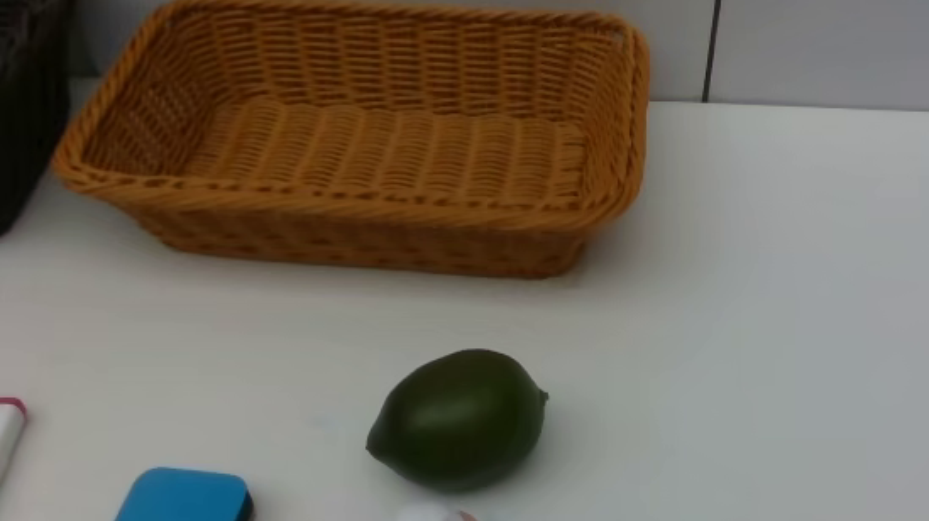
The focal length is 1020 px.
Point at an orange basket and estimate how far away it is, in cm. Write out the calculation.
Location: (356, 235)
Edges: (72, 121), (645, 149)
Apparent size = sqrt((645 - 72)^2 + (149 - 121)^2) = 574 px
Actual size ≈ 29.1 cm
Distance from the camera = focal length * actual size / apparent size = 1020 * 29.1 / 574 = 51.7 cm
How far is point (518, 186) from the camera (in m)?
0.579
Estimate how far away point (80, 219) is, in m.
0.564
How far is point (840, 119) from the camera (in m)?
0.622
